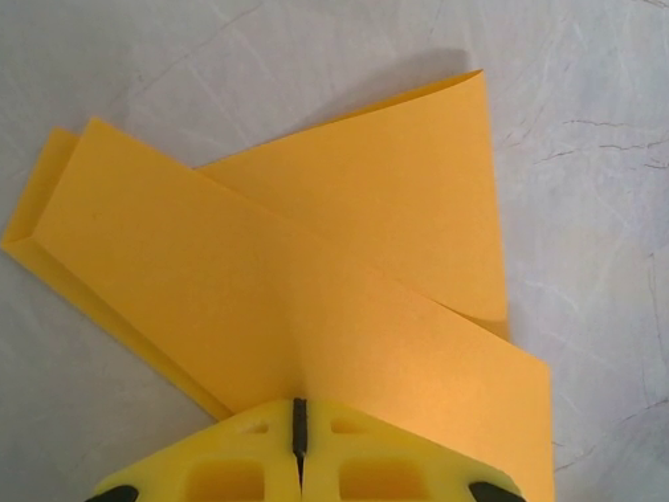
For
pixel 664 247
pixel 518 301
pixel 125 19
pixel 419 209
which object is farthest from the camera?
pixel 664 247

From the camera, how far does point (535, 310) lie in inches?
4.88

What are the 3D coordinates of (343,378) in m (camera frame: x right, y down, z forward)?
(0.002, 0.023, 0.095)

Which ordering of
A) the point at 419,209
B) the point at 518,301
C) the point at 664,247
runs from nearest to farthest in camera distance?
the point at 419,209 < the point at 518,301 < the point at 664,247

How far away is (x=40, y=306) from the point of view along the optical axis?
67 mm

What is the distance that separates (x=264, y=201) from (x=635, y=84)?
0.09 meters

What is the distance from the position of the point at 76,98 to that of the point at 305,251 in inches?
1.59

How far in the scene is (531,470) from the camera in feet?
0.46

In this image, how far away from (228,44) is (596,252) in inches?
4.02

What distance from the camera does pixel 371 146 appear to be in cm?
8.6

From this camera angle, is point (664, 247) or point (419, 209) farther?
point (664, 247)

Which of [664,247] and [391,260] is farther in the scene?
[664,247]

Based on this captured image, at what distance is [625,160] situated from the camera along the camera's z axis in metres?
0.13

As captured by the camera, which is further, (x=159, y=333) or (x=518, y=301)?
(x=518, y=301)

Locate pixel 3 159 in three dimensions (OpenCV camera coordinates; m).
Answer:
(-0.041, -0.011, 0.060)

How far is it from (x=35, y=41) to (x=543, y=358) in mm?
124

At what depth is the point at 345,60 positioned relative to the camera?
80mm

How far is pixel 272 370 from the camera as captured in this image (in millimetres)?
87

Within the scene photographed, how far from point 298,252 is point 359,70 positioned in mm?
31

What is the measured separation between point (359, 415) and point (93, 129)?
0.06 m

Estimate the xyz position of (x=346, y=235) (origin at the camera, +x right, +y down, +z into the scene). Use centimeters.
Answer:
(0.2, -0.3, 8.8)

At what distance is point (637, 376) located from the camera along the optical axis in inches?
6.25

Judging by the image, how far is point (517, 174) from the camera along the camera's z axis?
10.8cm
